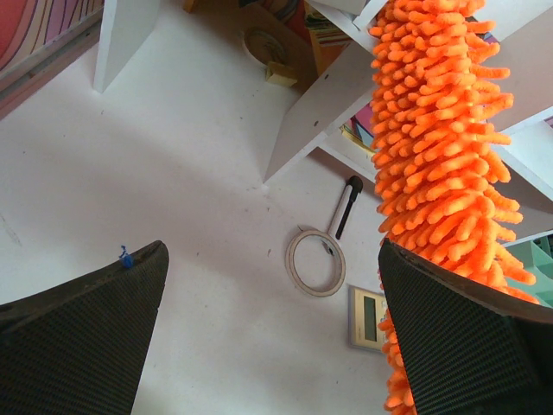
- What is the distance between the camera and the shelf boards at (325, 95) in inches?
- 17.0 inches
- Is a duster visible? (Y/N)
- Y
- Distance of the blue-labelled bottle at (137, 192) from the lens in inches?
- blue-labelled bottle not found
